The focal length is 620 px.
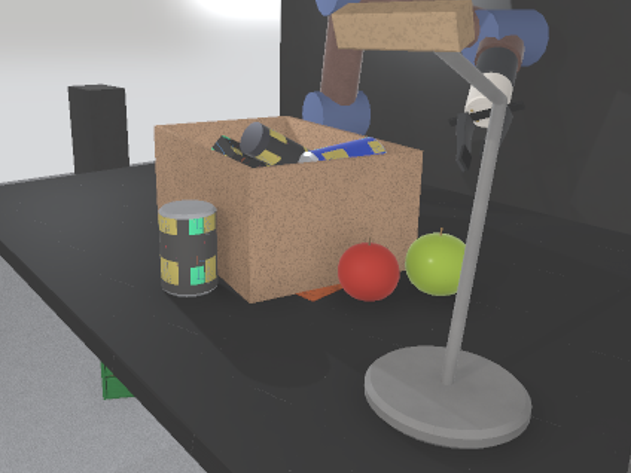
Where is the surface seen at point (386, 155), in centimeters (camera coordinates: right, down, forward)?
(9.2, -10.6, 81.2)

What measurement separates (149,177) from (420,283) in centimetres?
79.3

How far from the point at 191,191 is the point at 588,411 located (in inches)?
22.51

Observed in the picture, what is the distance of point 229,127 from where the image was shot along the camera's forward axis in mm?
1083

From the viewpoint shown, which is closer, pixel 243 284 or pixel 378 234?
pixel 243 284

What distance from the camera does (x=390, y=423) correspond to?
0.544m

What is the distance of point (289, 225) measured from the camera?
0.765 m

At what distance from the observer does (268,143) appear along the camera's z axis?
874 millimetres

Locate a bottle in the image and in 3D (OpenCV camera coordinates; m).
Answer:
[270,146], at (-0.065, -0.130, 0.877)

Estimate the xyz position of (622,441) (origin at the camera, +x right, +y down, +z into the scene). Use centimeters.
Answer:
(25.3, 16.8, 55.1)

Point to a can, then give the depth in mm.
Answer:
(188, 247), 753 mm

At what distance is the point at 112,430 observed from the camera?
1.938 m

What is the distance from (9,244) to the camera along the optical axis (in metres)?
0.936

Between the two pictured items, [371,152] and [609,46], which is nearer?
[371,152]

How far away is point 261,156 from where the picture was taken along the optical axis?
2.903ft

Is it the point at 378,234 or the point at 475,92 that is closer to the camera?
the point at 378,234

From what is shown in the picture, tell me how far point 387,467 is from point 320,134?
2.116ft

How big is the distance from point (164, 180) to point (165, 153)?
0.050 meters

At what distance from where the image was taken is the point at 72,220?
1057mm
